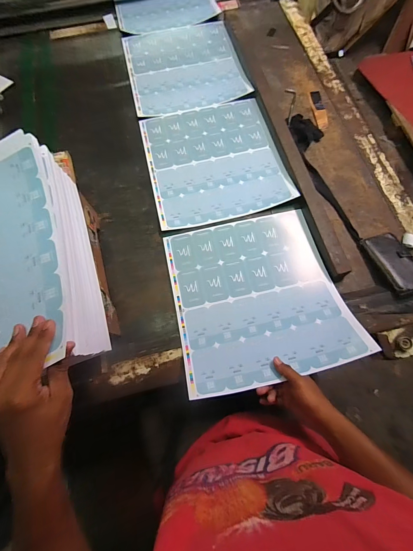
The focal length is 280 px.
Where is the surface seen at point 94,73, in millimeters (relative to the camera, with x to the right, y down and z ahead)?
(-360, -652, 890)

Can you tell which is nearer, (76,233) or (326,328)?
(76,233)

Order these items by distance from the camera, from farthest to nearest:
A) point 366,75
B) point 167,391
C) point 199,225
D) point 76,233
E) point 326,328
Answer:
1. point 366,75
2. point 199,225
3. point 167,391
4. point 326,328
5. point 76,233

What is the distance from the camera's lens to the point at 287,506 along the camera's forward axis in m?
0.290

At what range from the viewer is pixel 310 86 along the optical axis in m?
0.866

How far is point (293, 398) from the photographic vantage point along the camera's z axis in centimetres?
50.6

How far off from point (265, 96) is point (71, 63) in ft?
2.135

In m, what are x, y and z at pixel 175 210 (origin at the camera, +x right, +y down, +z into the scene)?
(-0.081, -0.171, 0.721)

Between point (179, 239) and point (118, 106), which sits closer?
point (179, 239)

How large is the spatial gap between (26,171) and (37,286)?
19.0 centimetres

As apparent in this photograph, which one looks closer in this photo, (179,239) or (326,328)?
(326,328)

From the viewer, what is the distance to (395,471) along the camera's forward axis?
0.401 meters

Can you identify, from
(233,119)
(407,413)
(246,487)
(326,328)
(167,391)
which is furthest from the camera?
(407,413)

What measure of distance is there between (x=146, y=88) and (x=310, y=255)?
0.732m

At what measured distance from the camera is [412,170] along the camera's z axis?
167.3cm

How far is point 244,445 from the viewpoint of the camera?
0.473 meters

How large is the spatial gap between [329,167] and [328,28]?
217.4 centimetres

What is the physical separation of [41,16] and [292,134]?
1042 mm

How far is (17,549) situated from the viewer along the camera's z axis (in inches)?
11.81

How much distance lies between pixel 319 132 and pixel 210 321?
605 mm

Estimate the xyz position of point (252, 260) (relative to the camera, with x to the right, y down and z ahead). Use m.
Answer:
(0.112, -0.036, 0.669)

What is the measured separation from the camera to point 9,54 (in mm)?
918

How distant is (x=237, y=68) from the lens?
2.920ft
